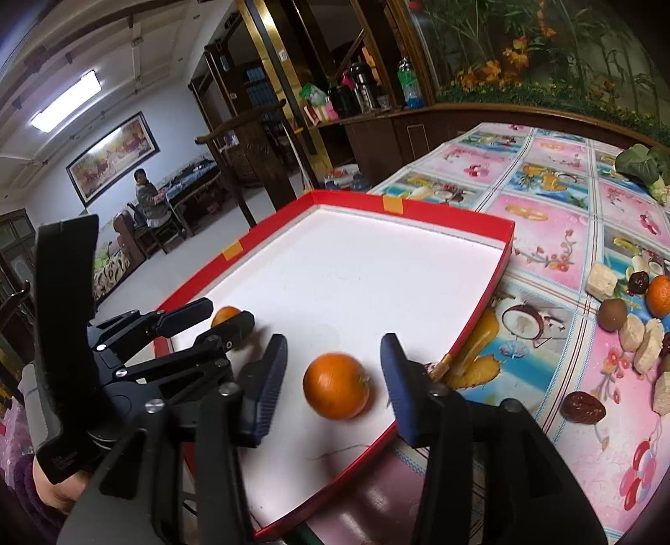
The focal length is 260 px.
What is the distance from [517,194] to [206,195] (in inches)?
161.52

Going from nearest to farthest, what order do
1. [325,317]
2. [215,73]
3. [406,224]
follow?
[325,317] → [406,224] → [215,73]

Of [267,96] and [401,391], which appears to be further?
[267,96]

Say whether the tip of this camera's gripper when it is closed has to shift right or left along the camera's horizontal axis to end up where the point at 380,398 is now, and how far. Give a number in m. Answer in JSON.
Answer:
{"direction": "right", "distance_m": 0.025}

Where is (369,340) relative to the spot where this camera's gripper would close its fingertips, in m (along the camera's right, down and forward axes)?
(0.023, 0.004, 0.032)

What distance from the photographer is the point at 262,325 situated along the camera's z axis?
20.4cm

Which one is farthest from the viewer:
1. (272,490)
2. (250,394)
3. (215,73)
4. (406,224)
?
(215,73)

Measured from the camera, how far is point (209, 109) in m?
3.655

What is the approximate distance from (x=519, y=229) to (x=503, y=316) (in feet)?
0.386

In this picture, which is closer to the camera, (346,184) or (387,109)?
(387,109)

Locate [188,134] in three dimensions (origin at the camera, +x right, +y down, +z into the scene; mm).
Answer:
(-2705, -2665, 3769)

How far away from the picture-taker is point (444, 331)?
0.147 m

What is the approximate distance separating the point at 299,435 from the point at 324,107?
196.7cm

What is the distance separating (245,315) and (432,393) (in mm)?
143

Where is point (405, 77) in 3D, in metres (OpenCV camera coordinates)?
(0.407, -1.102, 1.072)

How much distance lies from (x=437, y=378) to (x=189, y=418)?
0.342 feet

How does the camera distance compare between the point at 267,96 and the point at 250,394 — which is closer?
the point at 250,394

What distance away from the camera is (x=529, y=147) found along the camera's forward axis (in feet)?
1.121

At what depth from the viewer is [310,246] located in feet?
0.904

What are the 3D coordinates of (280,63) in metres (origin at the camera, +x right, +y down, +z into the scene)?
(-0.428, -1.755, 1.557)

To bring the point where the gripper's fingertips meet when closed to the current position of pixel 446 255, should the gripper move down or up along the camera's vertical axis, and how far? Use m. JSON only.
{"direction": "up", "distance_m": 0.054}

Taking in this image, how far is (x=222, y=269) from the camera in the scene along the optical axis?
0.926 ft

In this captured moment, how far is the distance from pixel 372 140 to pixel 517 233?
1485mm

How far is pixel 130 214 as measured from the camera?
3.185m

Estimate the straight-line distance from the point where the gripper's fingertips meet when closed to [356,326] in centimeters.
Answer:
4.7

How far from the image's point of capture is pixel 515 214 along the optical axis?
22.4 centimetres

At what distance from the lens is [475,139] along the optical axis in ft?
1.374
